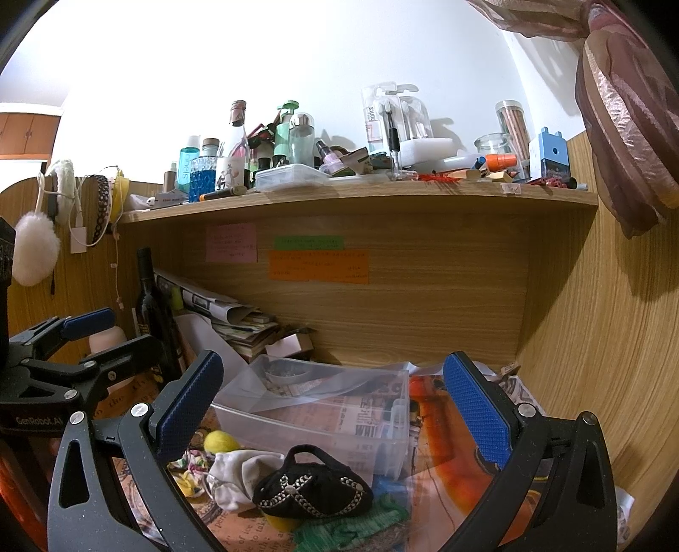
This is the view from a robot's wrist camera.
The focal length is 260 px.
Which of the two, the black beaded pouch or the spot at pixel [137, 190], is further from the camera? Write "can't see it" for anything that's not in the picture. The spot at pixel [137, 190] is further.
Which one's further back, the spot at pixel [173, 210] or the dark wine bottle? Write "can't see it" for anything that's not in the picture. It's the dark wine bottle.
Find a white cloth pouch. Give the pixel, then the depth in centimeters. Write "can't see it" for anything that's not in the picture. [242, 476], 20 centimeters
